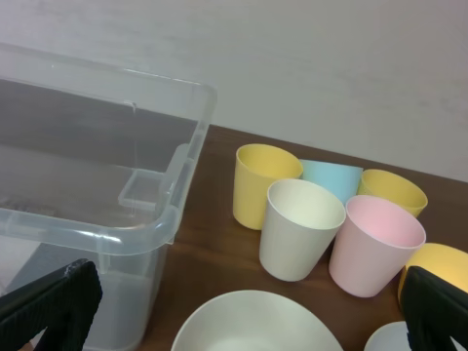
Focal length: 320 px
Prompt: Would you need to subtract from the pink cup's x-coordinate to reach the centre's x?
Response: yes

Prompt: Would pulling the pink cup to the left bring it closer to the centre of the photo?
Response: yes

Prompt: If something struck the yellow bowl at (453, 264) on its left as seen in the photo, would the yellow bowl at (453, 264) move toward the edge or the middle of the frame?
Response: the edge

